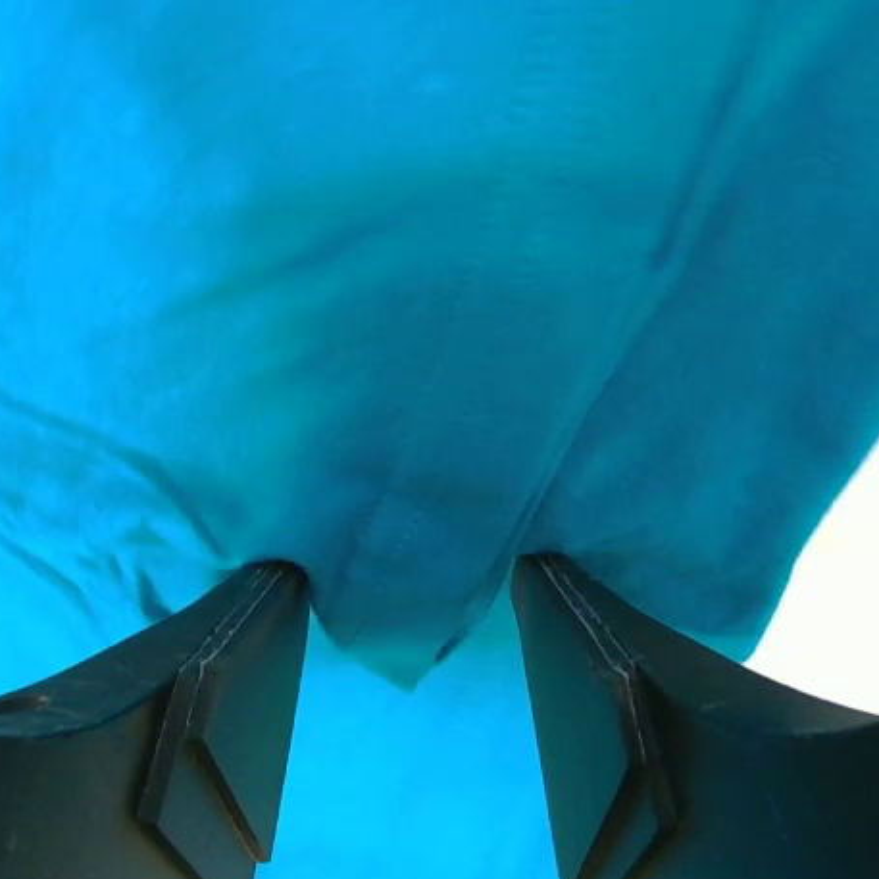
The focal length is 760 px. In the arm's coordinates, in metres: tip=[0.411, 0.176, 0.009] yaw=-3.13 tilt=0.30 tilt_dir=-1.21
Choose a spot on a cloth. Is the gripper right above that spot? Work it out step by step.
Cloth: pixel (402, 577)
Spot straight below the gripper: (398, 554)
Offset right in the picture ≈ 0.003 m
Offset up in the picture ≈ 0.006 m (measured parallel to the ground, though from here the point appears below the landing spot)
Picture right, in the arm's axes = (cos(yaw), sin(yaw)) = (cos(-3.13), sin(-3.13)) = (-1.000, -0.012)
Picture up, in the arm's axes = (-sin(yaw), cos(yaw)) = (0.012, -1.000)
Move = offset right · picture right + offset up · picture up = 0.003 · (-1.000, -0.012) + 0.006 · (0.012, -1.000) = (-0.003, -0.006) m
Goal = tip + move = (0.411, 0.176) + (-0.003, -0.006) = (0.408, 0.170) m
Distance to move = √((-0.003)² + (-0.006)²) = 0.007 m
Lined up (within 0.02 m)? 0.007 < 0.02, so yes
